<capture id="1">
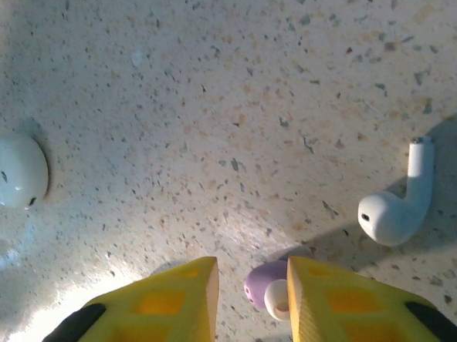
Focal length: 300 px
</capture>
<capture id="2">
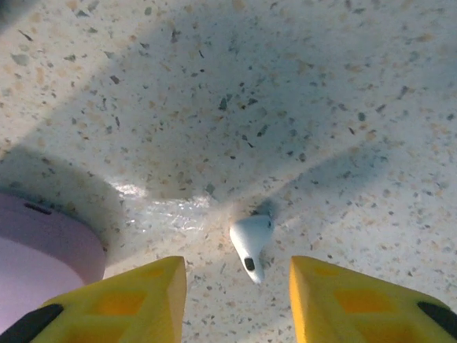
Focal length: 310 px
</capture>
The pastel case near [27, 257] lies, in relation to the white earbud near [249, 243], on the left side of it in the image.
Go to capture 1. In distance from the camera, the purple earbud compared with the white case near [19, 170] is closer.
